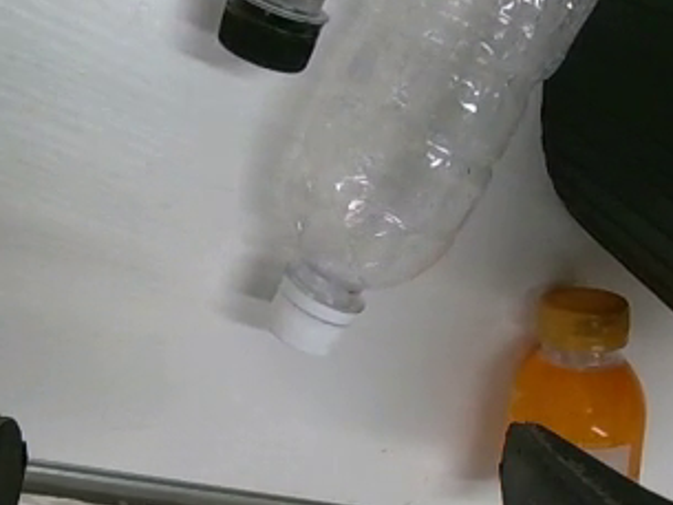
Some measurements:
Depth check: which is nearer the camera, point (239, 206) or point (493, 468)?
Answer: Point (239, 206).
Depth check: which is nearer the camera, point (56, 186) or point (166, 417)?
Answer: Point (56, 186).
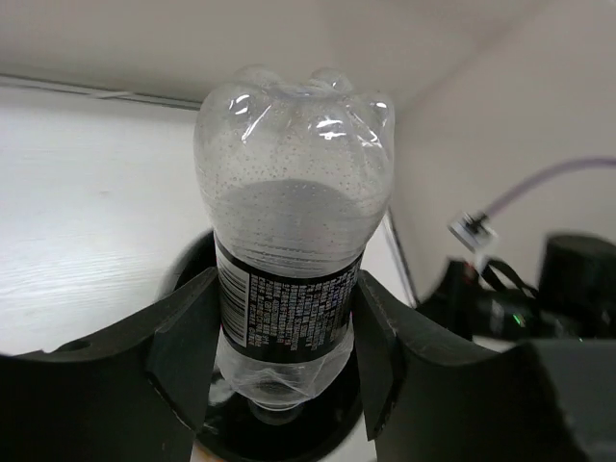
Depth check: which is nearer the camera, point (578, 97) or point (27, 272)?
Answer: Point (27, 272).
Depth check: which is nearer the camera, point (547, 227) or point (330, 210)?
Answer: Point (330, 210).
